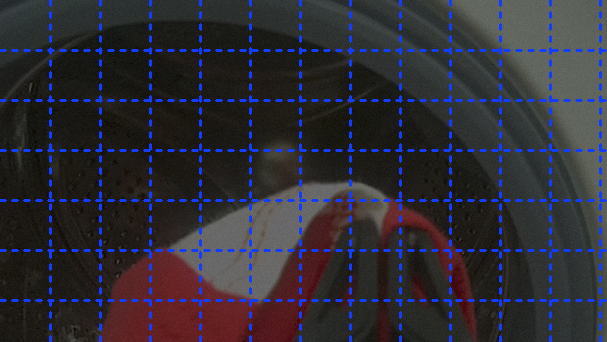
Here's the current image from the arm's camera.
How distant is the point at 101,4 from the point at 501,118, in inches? 5
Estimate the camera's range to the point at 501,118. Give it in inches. 8
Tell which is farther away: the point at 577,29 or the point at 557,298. point at 557,298
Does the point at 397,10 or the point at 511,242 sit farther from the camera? point at 511,242
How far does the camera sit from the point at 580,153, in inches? 8
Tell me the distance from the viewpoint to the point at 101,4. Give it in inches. 7
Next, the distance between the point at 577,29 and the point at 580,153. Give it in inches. 2
